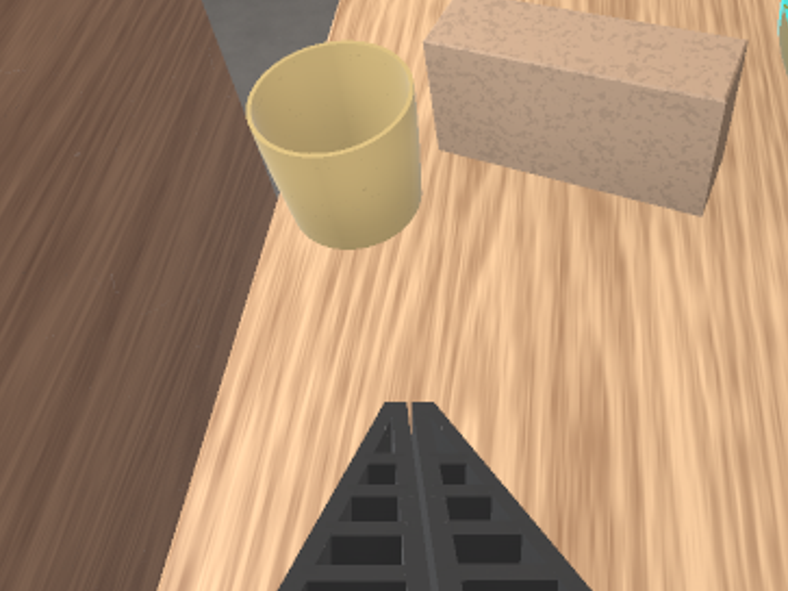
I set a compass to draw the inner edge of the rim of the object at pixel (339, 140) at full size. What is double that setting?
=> 57 mm
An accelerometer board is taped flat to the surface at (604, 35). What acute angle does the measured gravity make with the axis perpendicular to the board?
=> 0°
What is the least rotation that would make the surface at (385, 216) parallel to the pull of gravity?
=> 5°
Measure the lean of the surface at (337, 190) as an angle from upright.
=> 4°
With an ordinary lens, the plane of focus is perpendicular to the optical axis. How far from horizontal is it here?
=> 36°
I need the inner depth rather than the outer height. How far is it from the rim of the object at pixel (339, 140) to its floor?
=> 53 mm
